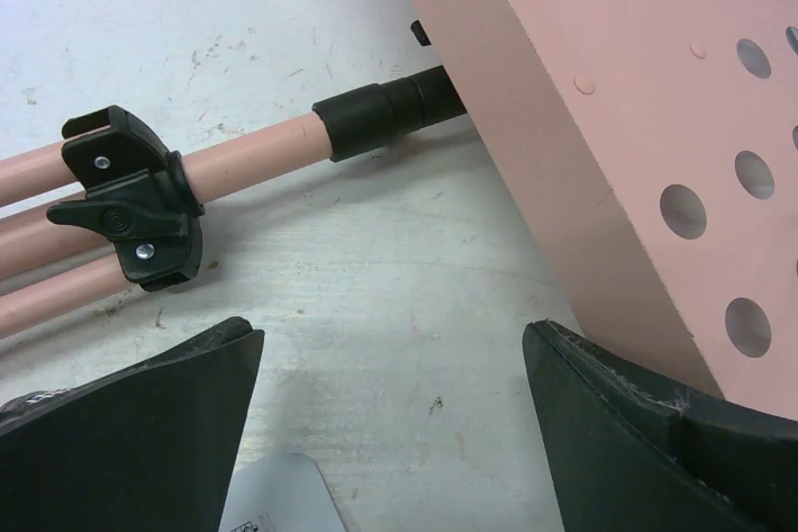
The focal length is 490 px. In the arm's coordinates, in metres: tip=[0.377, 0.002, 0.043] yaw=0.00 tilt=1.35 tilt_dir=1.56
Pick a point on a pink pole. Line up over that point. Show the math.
Pink pole: at (20, 177)
Where the gripper would land: (385, 366)
Error right in the image ~ -0.118 m
Error up in the image ~ 0.044 m
Image right, in the arm's axes = (cos(yaw), sin(yaw)) = (cos(0.00), sin(0.00)) = (1.000, 0.000)
Image up, in the arm's axes = (-sin(yaw), cos(yaw)) = (0.000, 1.000)
Move = error right * image right + error up * image up = -0.118 * (1.000, 0.000) + 0.044 * (0.000, 1.000) = (-0.118, 0.044) m
New position = tip + move = (0.377, 0.002) + (-0.118, 0.044) = (0.259, 0.046) m
Length of the move = sqrt((-0.118)**2 + 0.044**2) = 0.126 m
Lined up to begin with (within 0.02 m)? 0.126 >= 0.02, so no
